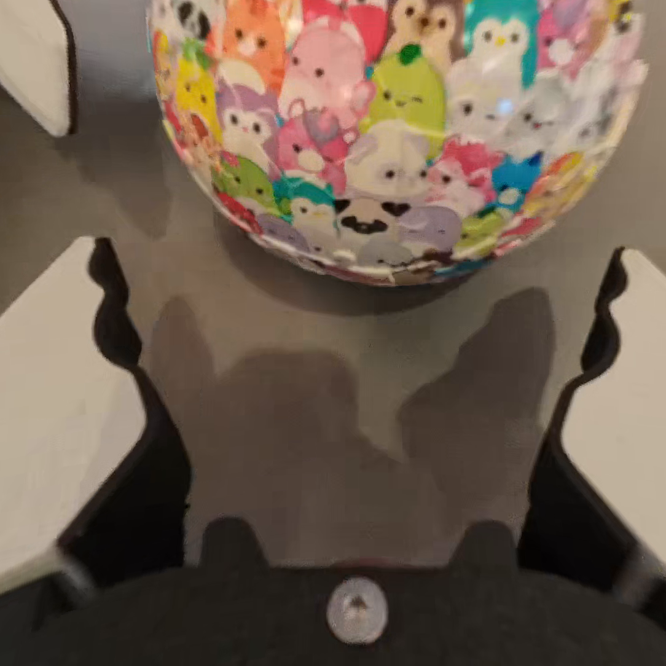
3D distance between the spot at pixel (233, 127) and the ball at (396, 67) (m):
0.035
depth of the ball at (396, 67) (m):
0.080
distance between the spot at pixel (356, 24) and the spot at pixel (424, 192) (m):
0.033
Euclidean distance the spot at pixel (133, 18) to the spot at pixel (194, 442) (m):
0.241
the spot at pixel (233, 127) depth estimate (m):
0.096
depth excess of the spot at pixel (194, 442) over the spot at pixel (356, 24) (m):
0.129
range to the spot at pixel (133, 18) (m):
0.271
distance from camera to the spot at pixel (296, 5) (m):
0.079
